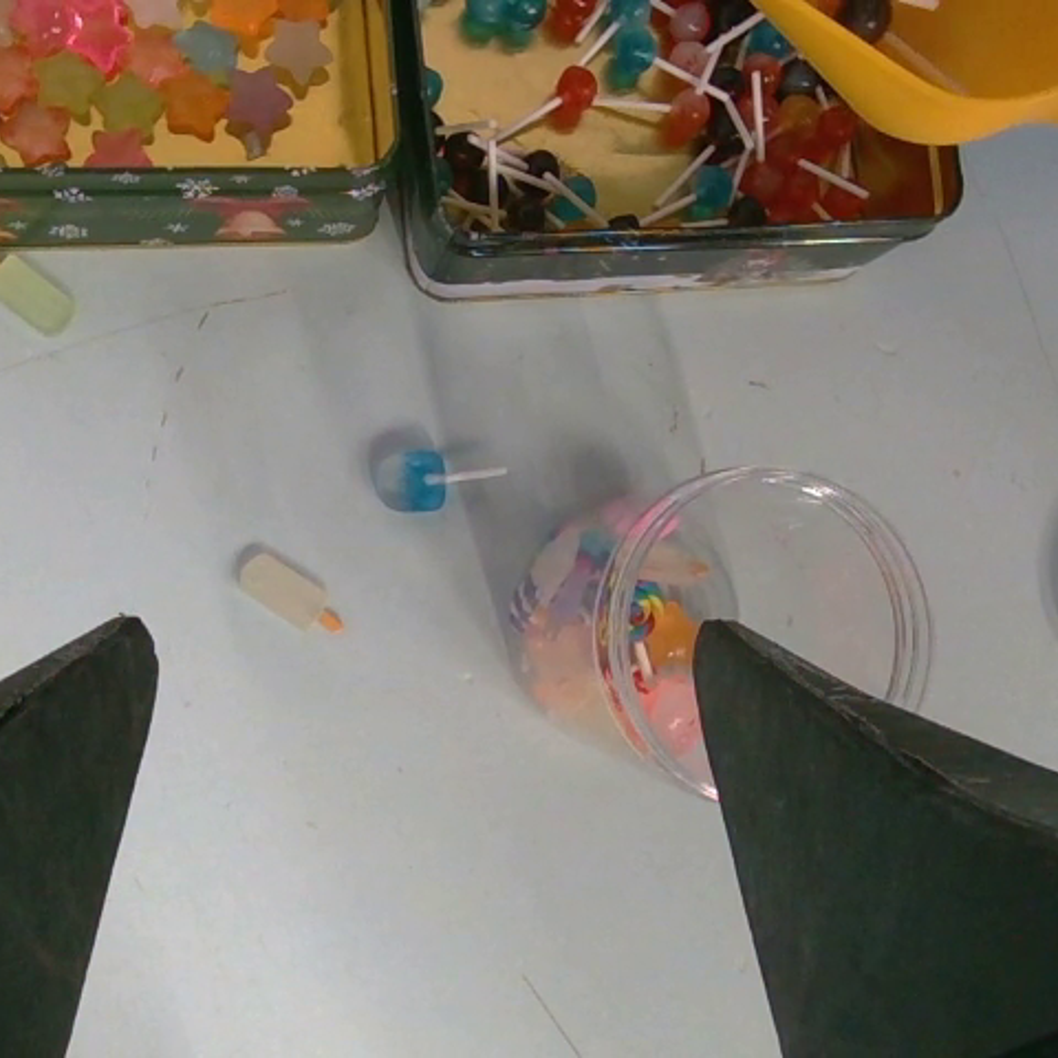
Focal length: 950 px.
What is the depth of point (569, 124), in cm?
32.6
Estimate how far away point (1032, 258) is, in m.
0.362
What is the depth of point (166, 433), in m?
0.300
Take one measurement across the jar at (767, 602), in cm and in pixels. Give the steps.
Real size ≈ 11.5 cm
Edges: (538, 704), (903, 542)
Size in the image = √((903 − 538)² + (704 − 542)²) = 399 px
